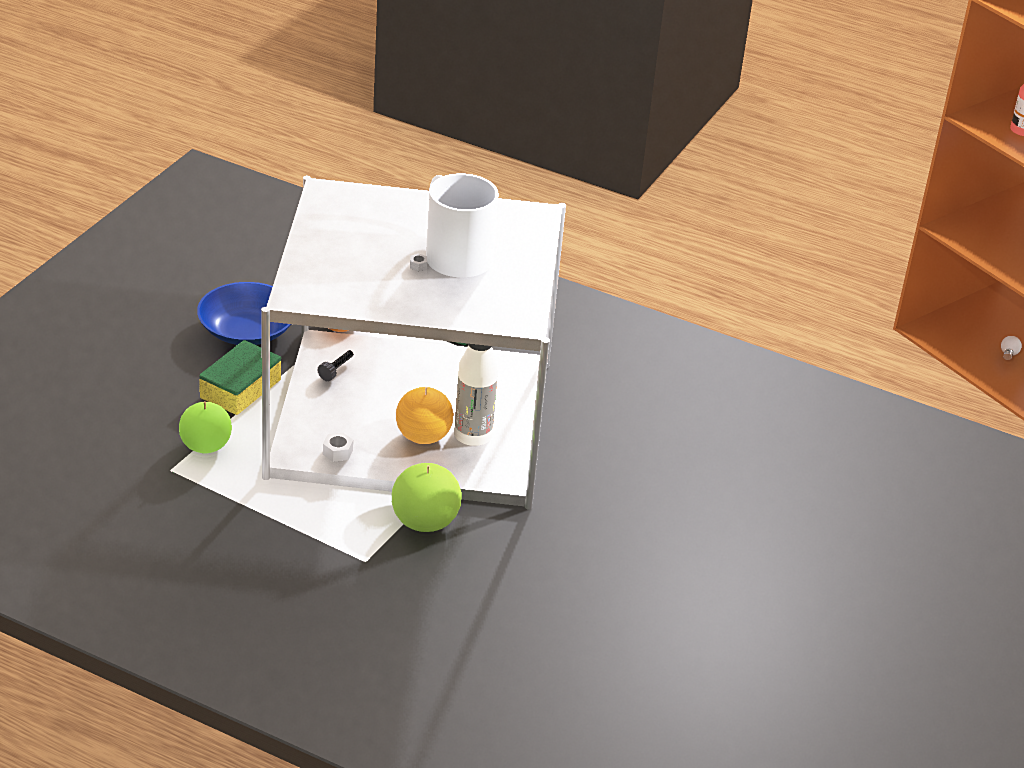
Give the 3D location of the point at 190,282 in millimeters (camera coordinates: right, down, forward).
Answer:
(-428, -135, 2741)

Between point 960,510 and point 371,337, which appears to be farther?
point 371,337

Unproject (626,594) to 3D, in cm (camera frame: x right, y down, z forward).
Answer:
(12.9, 23.8, 232.6)

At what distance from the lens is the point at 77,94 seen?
4539 millimetres

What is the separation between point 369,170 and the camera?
14.364ft

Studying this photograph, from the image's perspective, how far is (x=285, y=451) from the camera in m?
2.454

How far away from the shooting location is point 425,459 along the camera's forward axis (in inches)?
96.90

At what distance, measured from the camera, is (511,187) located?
4366 mm

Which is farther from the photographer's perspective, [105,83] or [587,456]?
[105,83]

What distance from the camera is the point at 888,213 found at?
4392 millimetres

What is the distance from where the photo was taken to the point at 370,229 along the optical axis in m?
2.429

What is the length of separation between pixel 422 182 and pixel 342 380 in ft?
6.020

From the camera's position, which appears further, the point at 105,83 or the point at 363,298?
the point at 105,83

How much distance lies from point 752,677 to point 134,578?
2.266ft

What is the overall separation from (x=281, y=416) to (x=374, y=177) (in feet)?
6.275

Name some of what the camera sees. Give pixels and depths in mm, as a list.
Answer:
- nut (418, 262): 2364 mm
- bottle (476, 395): 2441 mm

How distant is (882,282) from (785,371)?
156.7cm

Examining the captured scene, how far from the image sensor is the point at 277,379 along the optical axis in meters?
2.578
